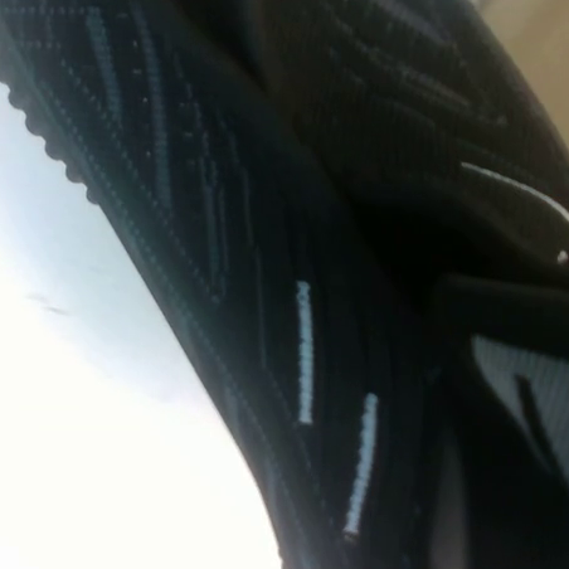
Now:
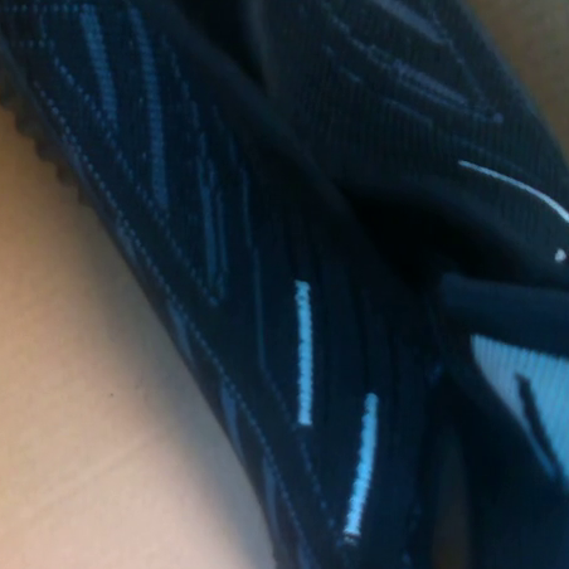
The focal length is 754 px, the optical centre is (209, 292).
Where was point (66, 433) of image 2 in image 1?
out of view
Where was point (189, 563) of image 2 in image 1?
out of view
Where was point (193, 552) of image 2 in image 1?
out of view
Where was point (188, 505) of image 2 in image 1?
out of view
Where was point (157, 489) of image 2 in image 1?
out of view
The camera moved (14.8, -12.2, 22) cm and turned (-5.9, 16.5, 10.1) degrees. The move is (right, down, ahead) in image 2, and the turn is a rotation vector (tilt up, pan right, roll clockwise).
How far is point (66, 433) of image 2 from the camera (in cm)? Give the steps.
In image 1: out of view, so can't triangulate
Depth by eye ≈ 21.6 cm
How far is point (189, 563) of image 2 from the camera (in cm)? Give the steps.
In image 1: out of view, so can't triangulate
Depth by eye ≈ 22.5 cm
